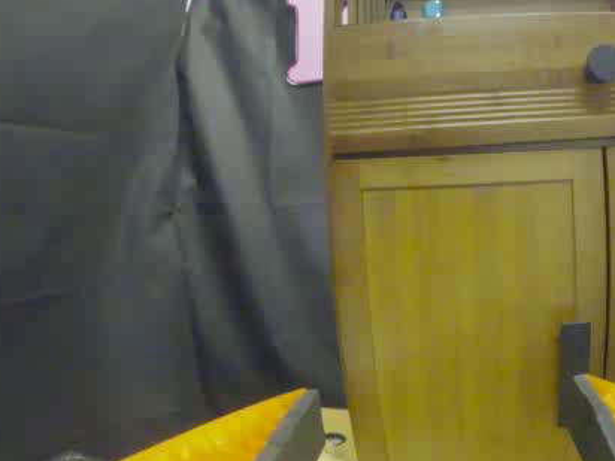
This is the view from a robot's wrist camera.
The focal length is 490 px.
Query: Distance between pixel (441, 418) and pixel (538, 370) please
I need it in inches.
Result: 4.8in
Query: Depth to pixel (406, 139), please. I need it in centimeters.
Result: 44.3cm
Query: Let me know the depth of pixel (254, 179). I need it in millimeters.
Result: 1202mm
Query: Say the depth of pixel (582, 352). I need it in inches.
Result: 16.1in
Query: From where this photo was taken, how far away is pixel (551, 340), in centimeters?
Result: 43.6cm
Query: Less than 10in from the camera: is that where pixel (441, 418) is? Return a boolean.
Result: false
